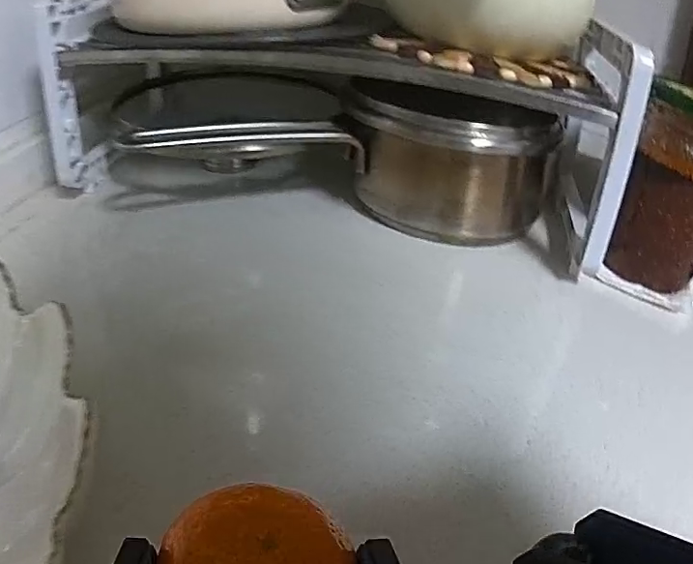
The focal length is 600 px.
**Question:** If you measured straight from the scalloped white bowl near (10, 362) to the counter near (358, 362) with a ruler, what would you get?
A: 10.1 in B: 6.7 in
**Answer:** B: 6.7 in

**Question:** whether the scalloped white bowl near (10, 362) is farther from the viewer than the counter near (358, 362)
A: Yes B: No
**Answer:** B: No

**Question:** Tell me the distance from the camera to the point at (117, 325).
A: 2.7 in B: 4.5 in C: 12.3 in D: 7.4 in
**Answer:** C: 12.3 in

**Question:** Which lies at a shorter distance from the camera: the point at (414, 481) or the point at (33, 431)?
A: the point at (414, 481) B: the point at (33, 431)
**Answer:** B: the point at (33, 431)

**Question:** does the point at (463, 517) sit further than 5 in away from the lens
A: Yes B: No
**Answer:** A: Yes

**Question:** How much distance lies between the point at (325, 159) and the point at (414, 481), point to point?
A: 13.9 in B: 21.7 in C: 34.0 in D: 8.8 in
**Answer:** A: 13.9 in

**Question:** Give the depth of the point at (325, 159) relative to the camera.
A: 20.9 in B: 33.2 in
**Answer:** A: 20.9 in

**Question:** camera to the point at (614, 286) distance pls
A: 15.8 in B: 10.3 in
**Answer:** A: 15.8 in

